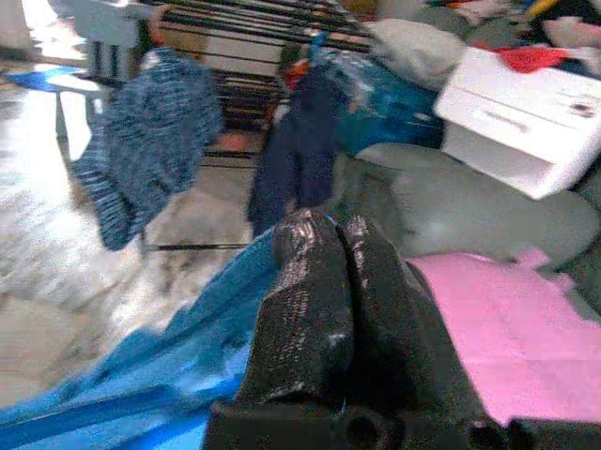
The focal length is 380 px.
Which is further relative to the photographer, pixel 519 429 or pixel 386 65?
pixel 386 65

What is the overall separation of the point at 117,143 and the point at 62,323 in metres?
0.63

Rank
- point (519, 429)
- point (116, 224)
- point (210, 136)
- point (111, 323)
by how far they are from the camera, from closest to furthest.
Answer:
point (519, 429) < point (116, 224) < point (210, 136) < point (111, 323)

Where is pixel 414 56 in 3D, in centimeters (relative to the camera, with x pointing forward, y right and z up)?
(114.1, 34.5, 49.8)

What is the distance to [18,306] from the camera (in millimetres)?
1018

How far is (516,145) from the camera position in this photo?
3.046ft

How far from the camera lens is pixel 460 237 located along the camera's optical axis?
0.89 meters

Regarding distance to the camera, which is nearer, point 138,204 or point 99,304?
point 138,204

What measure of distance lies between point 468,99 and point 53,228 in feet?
4.42

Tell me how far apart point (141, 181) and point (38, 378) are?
56.8 cm

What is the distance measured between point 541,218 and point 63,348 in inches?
49.59

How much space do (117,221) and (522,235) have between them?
93.5cm

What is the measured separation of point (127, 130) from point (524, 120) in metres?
0.88

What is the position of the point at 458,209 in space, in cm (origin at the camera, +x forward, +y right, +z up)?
(89.6, 37.5, 2.8)

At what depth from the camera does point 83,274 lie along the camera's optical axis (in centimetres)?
114.6

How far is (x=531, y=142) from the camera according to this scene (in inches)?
35.22

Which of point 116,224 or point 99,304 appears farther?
point 99,304

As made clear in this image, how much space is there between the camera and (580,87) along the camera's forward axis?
818 millimetres

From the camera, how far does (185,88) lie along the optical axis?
29.12 inches

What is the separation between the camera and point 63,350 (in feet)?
3.12

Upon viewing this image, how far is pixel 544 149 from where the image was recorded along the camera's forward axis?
0.87m

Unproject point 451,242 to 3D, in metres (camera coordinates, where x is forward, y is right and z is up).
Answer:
(0.886, 0.353, -0.049)

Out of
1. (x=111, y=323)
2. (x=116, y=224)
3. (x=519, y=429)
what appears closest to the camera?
(x=519, y=429)
